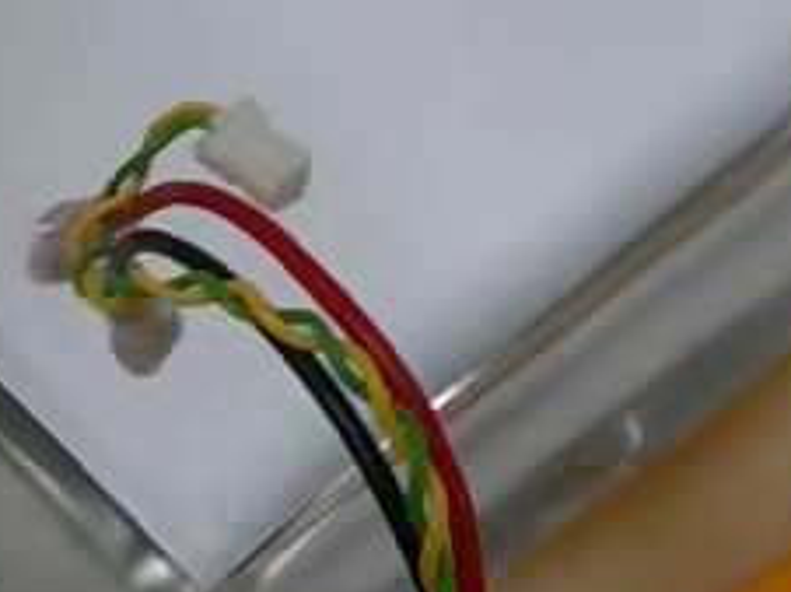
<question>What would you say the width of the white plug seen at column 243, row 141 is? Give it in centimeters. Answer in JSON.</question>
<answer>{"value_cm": 1.3}</answer>
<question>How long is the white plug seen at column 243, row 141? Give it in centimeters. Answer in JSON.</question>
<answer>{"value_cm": 2.1}</answer>
